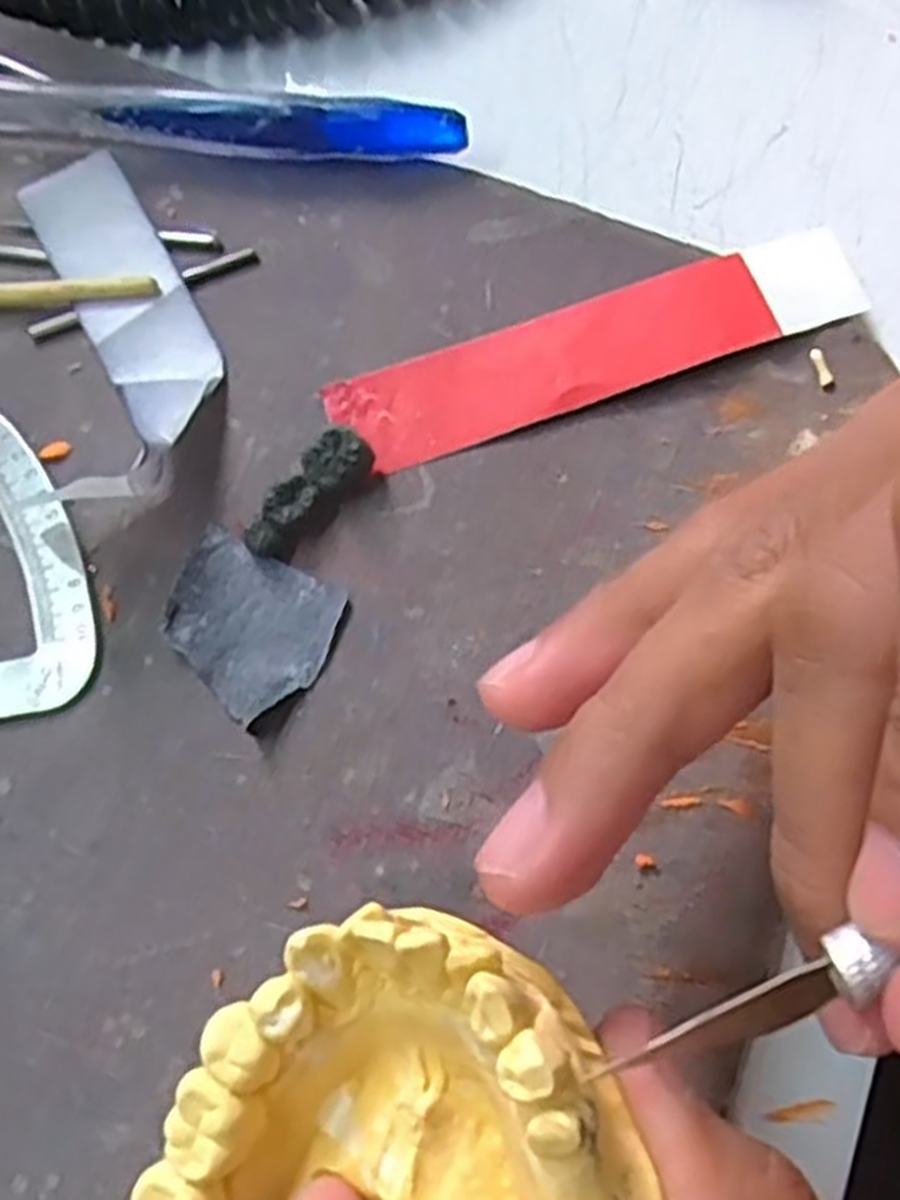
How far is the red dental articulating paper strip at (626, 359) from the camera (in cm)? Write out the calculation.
Edge pixels: (355, 432), (851, 265)
Real span ≈ 10.0 cm
Span in pixels = √((851 − 355)² + (432 − 265)²) = 523 px
Focal length ≈ 1000 px
Distance = focal length × real span ÷ span in pixels = 1000 × 10.0 ÷ 523 = 19.1 cm
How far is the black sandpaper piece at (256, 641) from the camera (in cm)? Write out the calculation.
Edge pixels: (169, 596), (321, 673)
Real span ≈ 2.9 cm
Span in pixels = √((321 − 169)² + (673 − 596)²) = 170 px
Distance = focal length × real span ÷ span in pixels = 1000 × 2.9 ÷ 170 = 17.1 cm
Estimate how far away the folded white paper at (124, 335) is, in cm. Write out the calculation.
Edge pixels: (62, 167), (191, 418)
Real span ≈ 5.2 cm
Span in pixels = √((191 − 62)² + (418 − 167)²) = 282 px
Distance = focal length × real span ÷ span in pixels = 1000 × 5.2 ÷ 282 = 18.4 cm
